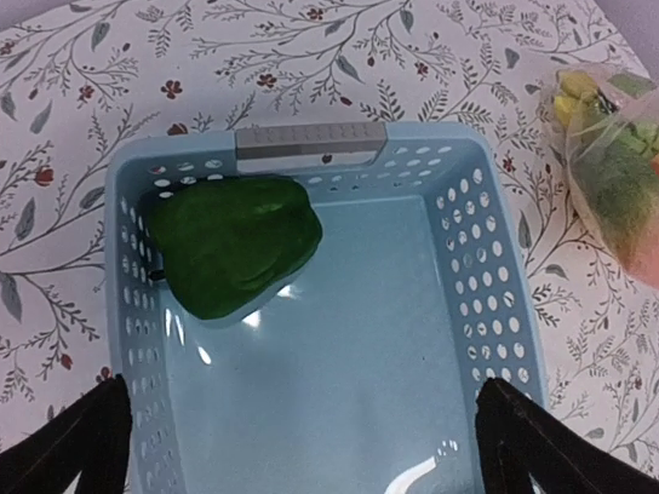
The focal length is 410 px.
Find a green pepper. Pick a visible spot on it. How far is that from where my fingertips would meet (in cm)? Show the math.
Where the fingertips would meet: at (304, 406), depth ≈ 9.4 cm
Green pepper: at (234, 242), depth ≈ 20.0 cm
Ahead = object depth - fingertip depth = 20.0 - 9.4 = 10.6 cm
Right of the fingertips ≈ -3.4 cm
Down from the fingertips ≈ -3.0 cm
Distance = √(ahead² + right² + down²) = √(10.6² + (-3.4)² + (-3.0)²) = 11.5 cm
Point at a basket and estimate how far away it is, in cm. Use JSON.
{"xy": [307, 141], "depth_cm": 20.5}
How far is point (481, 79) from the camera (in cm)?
35.2
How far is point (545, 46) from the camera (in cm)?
39.2
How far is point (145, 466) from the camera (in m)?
0.153
